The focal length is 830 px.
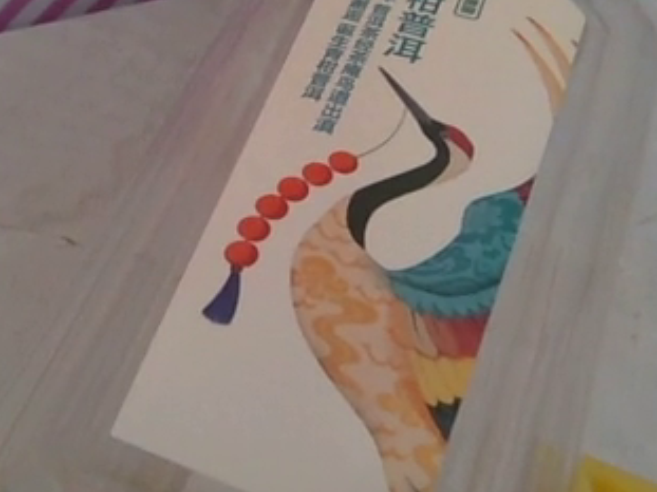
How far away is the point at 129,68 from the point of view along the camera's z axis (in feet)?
0.53

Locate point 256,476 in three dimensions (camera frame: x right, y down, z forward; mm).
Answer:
(-6, 18, 67)

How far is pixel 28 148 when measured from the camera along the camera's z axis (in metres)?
0.15

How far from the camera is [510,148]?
3.67 inches

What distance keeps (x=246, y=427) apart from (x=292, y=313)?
13 millimetres

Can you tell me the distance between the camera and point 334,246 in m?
0.08

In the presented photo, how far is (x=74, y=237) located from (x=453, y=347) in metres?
0.08

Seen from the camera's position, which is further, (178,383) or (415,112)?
(415,112)

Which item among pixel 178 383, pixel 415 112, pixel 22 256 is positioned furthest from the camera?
pixel 22 256

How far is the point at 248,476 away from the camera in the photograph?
2.64 inches

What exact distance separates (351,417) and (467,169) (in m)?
0.03

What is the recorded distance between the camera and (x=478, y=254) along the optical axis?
0.281 feet

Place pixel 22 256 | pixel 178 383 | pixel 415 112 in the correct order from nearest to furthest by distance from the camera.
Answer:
pixel 178 383 → pixel 415 112 → pixel 22 256

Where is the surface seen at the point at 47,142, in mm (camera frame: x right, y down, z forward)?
(-53, -19, 150)

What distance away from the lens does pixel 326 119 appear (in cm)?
9.0

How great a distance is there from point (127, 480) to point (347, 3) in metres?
0.06

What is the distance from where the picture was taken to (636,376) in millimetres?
154

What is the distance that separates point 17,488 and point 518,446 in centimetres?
4.5

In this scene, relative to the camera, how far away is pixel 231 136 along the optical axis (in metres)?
0.09

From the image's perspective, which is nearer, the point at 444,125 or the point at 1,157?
the point at 444,125

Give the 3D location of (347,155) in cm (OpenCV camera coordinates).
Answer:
(0.2, -1.0, 8.8)

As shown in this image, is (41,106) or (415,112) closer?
(415,112)

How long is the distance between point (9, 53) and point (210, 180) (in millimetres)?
95
